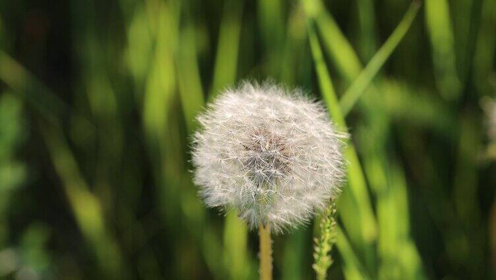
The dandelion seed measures 4.3 cm across.
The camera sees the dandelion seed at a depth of 23.6 cm.
